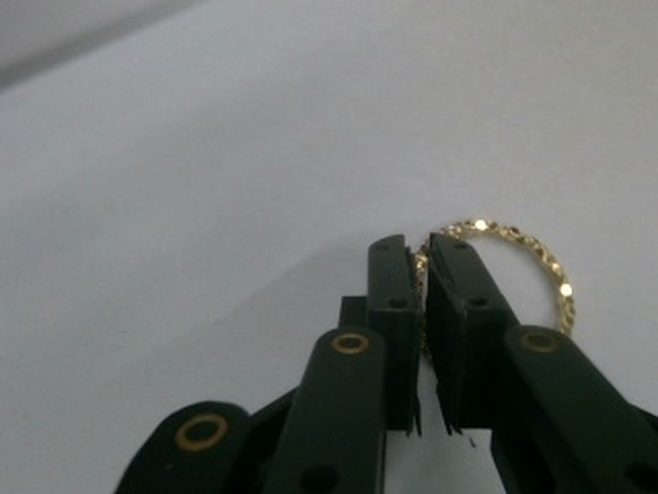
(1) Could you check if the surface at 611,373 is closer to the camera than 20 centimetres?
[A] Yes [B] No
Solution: [A]
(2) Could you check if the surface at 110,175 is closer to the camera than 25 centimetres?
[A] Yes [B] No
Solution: [A]
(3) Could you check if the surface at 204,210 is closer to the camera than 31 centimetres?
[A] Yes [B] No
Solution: [A]
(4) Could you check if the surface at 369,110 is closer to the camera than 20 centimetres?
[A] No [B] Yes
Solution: [B]
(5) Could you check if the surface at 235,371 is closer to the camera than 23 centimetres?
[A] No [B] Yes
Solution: [B]
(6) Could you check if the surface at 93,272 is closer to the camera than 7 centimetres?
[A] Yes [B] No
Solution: [B]
